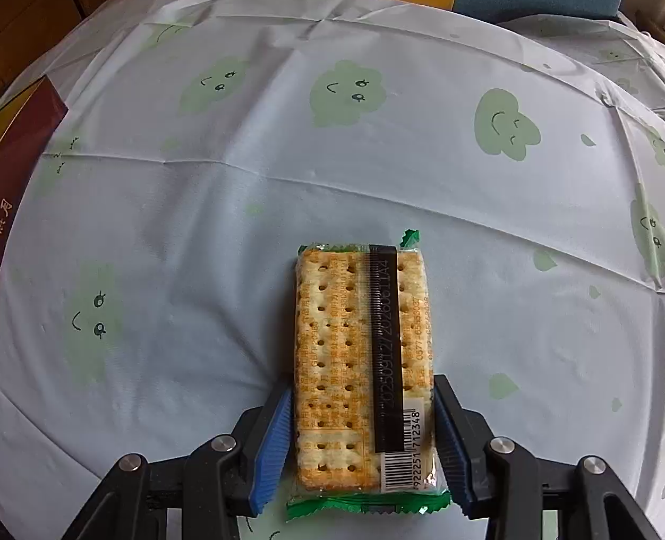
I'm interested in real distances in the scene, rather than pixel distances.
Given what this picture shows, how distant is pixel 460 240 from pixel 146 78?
0.259 metres

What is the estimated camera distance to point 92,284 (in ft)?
0.450

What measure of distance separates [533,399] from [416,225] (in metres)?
0.092

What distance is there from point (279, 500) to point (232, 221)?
0.397 ft

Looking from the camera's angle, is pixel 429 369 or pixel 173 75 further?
pixel 173 75

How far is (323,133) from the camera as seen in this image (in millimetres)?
164

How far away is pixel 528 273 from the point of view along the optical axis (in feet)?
0.429

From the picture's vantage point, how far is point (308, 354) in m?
0.106

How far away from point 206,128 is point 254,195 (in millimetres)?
64

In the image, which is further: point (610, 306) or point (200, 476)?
point (610, 306)

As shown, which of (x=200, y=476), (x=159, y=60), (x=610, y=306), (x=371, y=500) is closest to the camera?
(x=200, y=476)

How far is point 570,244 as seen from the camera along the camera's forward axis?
5.32 inches

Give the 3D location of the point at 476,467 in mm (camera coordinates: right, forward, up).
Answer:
(34, 63, -47)

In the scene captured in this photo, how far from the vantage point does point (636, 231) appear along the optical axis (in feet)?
0.445

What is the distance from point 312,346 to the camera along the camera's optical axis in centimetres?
10.7

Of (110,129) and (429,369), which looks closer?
(429,369)

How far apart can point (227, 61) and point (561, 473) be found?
28.3 cm

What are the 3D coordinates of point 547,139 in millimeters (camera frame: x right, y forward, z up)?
(132, 161, 86)

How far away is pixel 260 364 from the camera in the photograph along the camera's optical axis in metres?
0.122

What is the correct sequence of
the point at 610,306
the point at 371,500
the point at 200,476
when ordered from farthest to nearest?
the point at 610,306 → the point at 371,500 → the point at 200,476

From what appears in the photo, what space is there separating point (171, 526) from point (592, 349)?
0.683 ft

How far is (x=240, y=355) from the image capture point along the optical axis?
123 millimetres

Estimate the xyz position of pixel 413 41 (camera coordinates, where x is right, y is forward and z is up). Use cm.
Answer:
(5.6, 19.7, 17.4)
